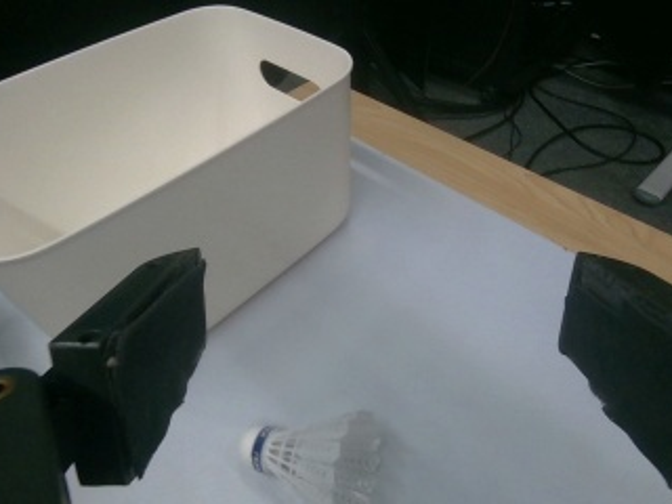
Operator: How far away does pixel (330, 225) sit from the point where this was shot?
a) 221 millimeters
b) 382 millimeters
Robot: b) 382 millimeters
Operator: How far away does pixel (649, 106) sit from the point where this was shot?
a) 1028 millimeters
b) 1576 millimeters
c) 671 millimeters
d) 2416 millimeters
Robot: b) 1576 millimeters
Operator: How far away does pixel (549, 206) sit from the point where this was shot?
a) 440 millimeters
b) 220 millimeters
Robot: a) 440 millimeters
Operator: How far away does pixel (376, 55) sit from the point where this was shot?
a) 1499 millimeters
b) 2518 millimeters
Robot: a) 1499 millimeters
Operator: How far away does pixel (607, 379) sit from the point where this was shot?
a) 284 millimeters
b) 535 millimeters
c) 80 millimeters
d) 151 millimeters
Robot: c) 80 millimeters
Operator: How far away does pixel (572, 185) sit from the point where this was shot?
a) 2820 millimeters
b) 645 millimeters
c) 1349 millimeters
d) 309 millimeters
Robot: c) 1349 millimeters
